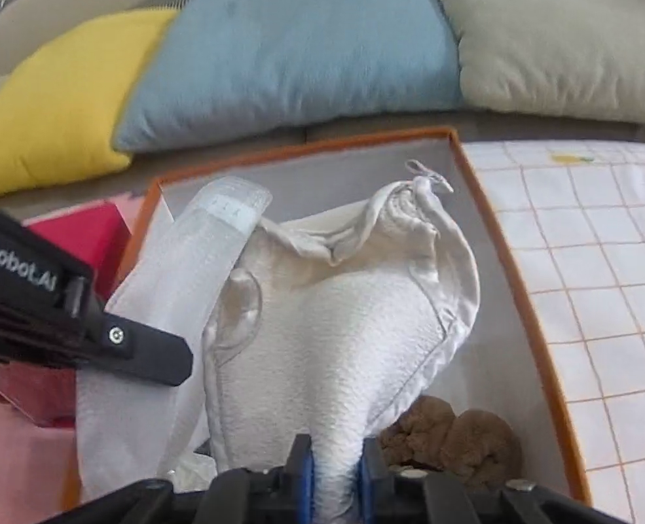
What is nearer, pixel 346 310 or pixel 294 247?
pixel 346 310

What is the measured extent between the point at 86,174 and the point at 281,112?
268 millimetres

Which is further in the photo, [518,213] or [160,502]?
[518,213]

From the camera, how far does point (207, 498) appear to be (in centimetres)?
7.7

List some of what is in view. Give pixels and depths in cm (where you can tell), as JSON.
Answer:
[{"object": "orange-rimmed white box", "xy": [535, 313]}, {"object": "cream drawstring pouch", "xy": [345, 313], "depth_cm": 15.6}]

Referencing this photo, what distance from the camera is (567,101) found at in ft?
1.55

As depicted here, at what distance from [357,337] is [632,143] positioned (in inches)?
20.01

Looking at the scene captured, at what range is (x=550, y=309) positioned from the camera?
34.0 centimetres

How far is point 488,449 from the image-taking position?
22.8cm

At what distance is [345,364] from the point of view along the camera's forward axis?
14.3 centimetres

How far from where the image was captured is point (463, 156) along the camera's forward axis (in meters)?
0.30

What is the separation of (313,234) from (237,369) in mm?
57

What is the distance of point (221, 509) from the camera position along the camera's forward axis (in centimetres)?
7.2

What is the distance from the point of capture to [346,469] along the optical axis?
117 mm

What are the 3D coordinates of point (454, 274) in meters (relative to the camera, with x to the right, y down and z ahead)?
(0.045, 0.004, 0.165)

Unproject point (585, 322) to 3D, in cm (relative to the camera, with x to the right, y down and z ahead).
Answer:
(19.5, 4.0, 32.5)

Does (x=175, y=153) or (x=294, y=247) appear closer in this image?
(x=294, y=247)

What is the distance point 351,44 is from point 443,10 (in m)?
0.16
